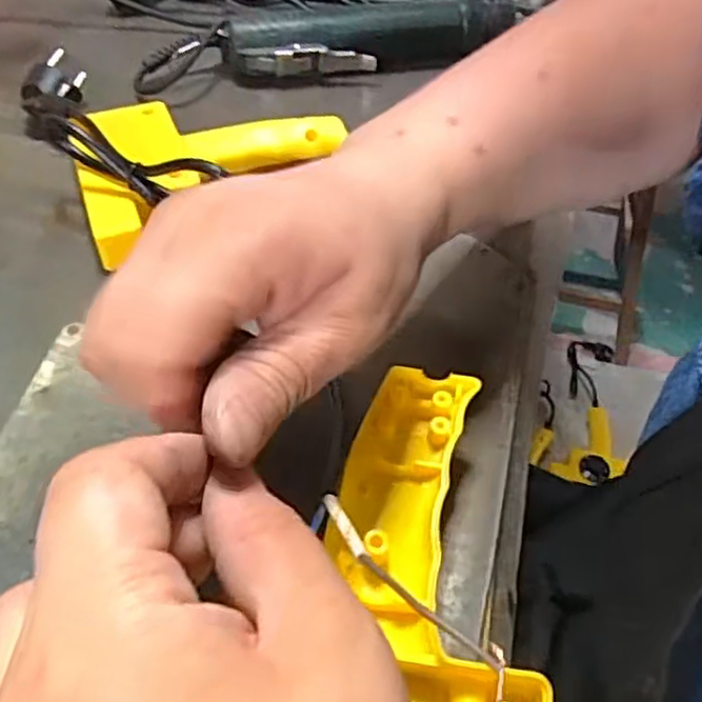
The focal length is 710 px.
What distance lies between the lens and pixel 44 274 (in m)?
0.346

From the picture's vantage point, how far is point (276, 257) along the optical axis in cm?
17.7

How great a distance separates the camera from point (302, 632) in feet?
0.445

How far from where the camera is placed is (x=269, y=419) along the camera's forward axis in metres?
0.178

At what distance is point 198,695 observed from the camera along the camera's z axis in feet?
0.374

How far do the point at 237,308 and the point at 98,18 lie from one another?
51.1cm

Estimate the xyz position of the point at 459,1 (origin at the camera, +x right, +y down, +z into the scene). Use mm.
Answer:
(79, -259, 509)

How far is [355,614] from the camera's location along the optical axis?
0.144m

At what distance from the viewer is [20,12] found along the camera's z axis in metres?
0.574

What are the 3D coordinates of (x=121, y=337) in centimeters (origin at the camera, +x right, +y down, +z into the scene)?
(-5.6, -0.4, 16.9)

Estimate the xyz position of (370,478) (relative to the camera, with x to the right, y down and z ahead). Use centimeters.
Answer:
(0.6, 4.3, 24.5)

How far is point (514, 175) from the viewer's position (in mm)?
244

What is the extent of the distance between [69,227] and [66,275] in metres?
0.041

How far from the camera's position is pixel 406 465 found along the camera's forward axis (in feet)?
0.808
